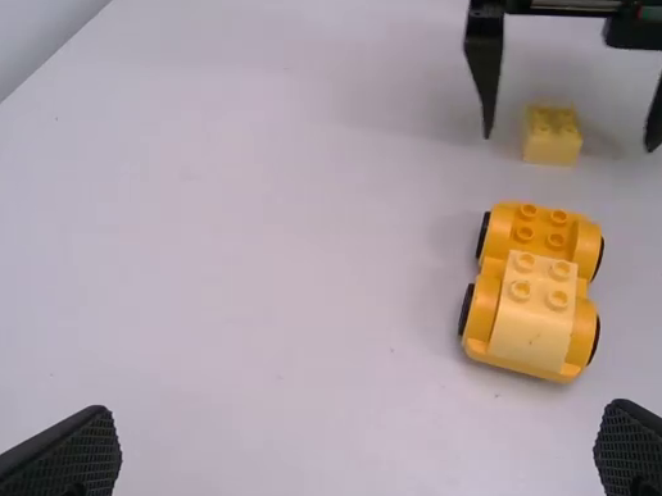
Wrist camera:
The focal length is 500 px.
In camera coordinates, the loose block at (x=551, y=137) has a depth of 30.2 centimeters.
The estimated distance from the loose block at (x=551, y=137) to pixel (x=581, y=236) is 8.7 centimeters.
The camera depth at pixel (x=176, y=467) is 22.8 centimeters.
The range from the camera to the top block at (x=534, y=323) is 21.1 centimeters.
Pixel (x=579, y=133) and the top block at (x=534, y=323) sit about 15.1 centimeters from each other.
Seen from the camera, of pixel (x=571, y=263) and pixel (x=579, y=133) the further one is pixel (x=579, y=133).
